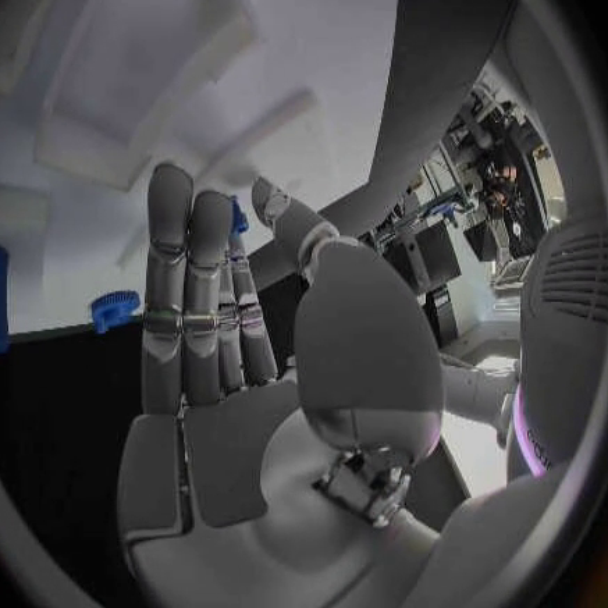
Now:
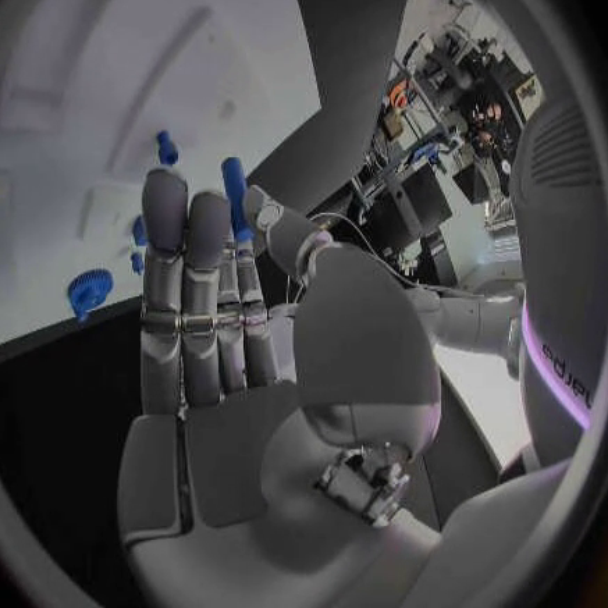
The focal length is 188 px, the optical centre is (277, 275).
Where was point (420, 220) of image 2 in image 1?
[430, 275]
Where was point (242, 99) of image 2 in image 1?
[311, 174]
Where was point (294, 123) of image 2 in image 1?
[342, 192]
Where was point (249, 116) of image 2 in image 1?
[310, 187]
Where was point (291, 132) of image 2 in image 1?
[337, 199]
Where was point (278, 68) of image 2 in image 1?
[349, 152]
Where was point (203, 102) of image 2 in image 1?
[279, 173]
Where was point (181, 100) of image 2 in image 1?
[260, 169]
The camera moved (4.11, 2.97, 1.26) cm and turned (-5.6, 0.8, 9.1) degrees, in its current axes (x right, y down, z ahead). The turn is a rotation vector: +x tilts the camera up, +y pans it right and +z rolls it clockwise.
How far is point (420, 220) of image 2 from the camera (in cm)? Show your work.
In image 1: (430, 275)
Lens distortion: too large to triangulate
Estimated depth: about 93.5 cm
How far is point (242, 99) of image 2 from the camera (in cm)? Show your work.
In image 1: (311, 174)
Lens distortion: too large to triangulate
Estimated depth: about 12.3 cm
